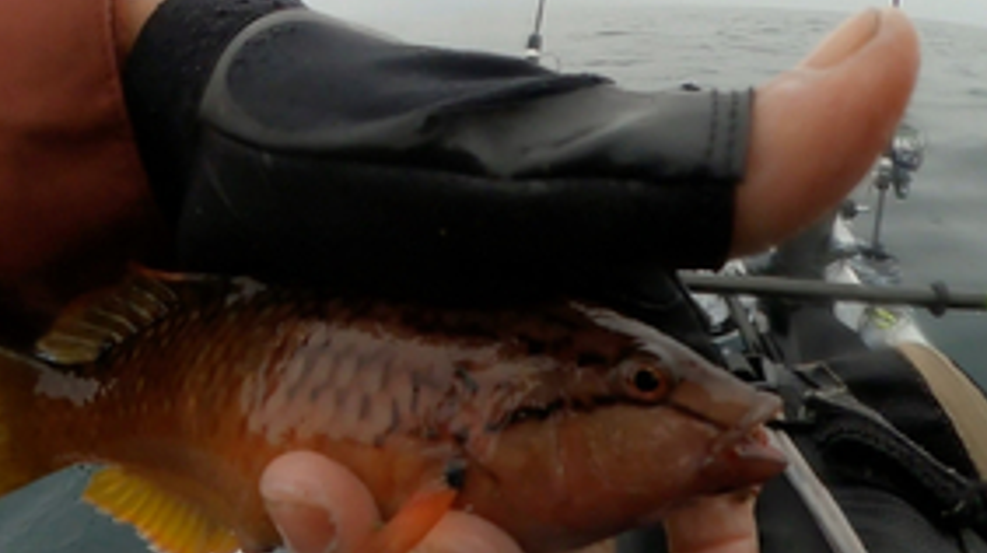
[request] What's the distance from my viewpoint to the black glove? Give it in centimetres. Roughly is fine. Just the number.
[reply] 23
